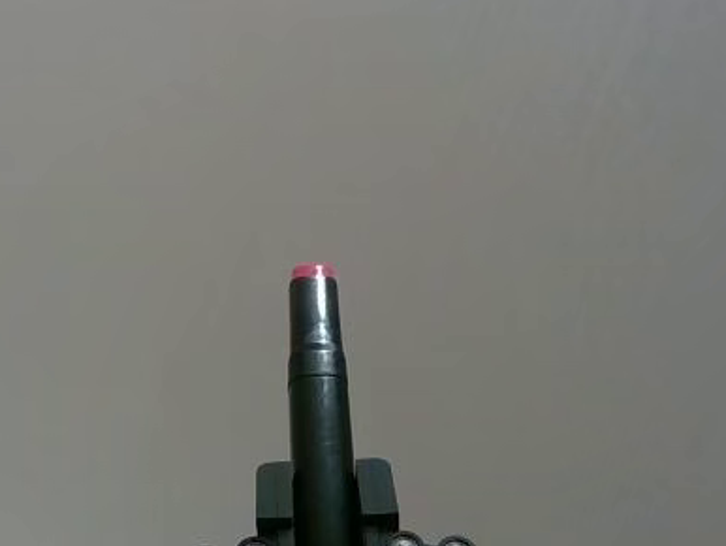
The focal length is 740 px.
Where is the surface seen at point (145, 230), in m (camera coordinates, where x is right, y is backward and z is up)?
(-0.093, -0.312, 0.018)

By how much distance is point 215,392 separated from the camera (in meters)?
0.298

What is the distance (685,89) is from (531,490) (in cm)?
14.5

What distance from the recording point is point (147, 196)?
312 mm

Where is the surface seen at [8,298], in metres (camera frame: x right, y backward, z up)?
(-0.164, -0.331, -0.012)

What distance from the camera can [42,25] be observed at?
0.330m

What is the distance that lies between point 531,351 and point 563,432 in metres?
0.029

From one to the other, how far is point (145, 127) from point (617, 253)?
19.7 cm

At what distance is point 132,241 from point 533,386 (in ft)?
0.571

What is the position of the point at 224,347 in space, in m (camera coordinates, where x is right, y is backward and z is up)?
(-0.056, -0.298, -0.030)

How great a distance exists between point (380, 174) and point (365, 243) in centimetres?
2.7

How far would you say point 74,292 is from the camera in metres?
0.320

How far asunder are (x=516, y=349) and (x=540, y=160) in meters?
0.067

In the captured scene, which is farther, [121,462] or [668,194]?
[121,462]

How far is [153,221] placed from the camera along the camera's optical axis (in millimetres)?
310

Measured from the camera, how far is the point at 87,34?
0.324 meters

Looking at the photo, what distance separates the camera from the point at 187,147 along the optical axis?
1.010 feet

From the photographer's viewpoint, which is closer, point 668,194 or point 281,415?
point 668,194

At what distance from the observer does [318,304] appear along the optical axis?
16.9cm

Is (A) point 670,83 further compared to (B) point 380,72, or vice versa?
(B) point 380,72

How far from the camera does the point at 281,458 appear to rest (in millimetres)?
289
